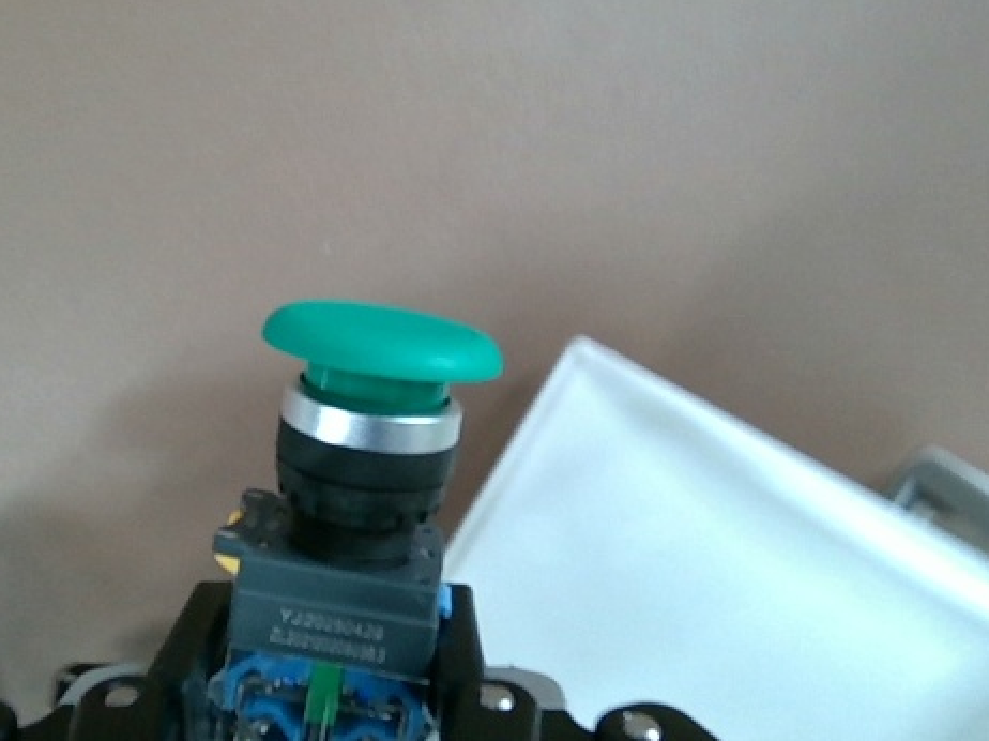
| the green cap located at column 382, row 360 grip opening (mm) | 18 |
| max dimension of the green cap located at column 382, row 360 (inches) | 1.5 |
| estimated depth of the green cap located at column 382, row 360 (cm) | 12.8 |
